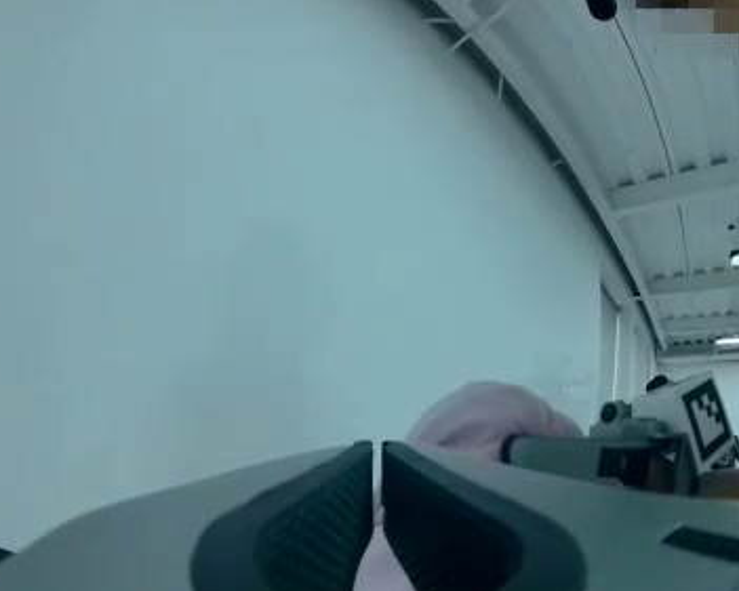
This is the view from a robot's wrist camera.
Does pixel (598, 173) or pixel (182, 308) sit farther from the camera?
pixel (598, 173)
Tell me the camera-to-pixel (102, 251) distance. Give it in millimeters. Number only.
444
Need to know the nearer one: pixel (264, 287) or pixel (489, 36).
pixel (264, 287)
